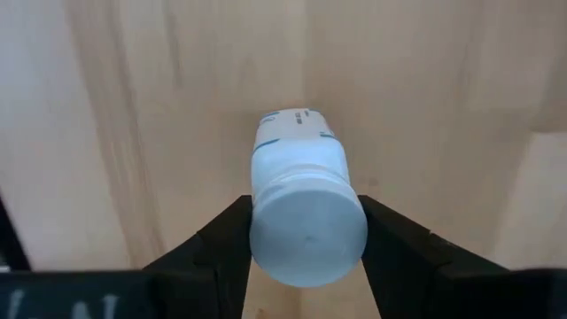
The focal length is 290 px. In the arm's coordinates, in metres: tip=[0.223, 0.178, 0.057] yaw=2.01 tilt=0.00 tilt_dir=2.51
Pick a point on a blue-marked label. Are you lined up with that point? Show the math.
Blue-marked label: at (297, 128)
Where the gripper would land: (310, 210)
Error right in the picture ~ -0.005 m
Error up in the picture ~ 0.025 m
Picture right, in the arm's axes = (cos(yaw), sin(yaw)) = (cos(2.01), sin(2.01)) = (-0.425, 0.905)
Picture up, in the arm's axes = (-sin(yaw), cos(yaw)) = (-0.905, -0.425)
Move = error right * picture right + error up * picture up = -0.005 * (-0.425, 0.905) + 0.025 * (-0.905, -0.425) = (-0.021, -0.015) m
New position = tip + move = (0.223, 0.178) + (-0.021, -0.015) = (0.202, 0.163) m
Length of the move = sqrt((-0.021)**2 + (-0.015)**2) = 0.026 m
Lined up (within 0.02 m)? 0.026 >= 0.02, so no
